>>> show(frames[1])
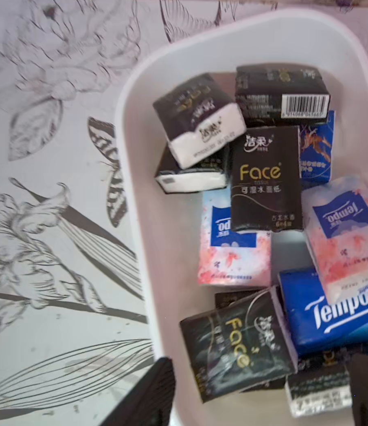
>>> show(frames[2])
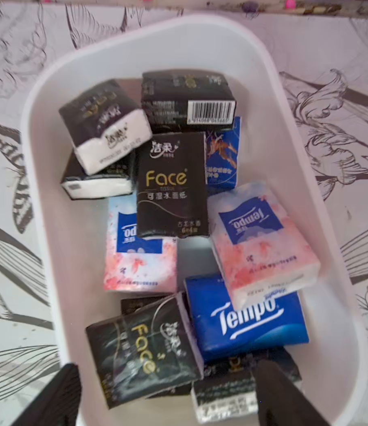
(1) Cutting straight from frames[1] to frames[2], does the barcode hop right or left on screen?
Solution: left
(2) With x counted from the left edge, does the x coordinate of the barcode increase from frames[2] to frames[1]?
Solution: yes
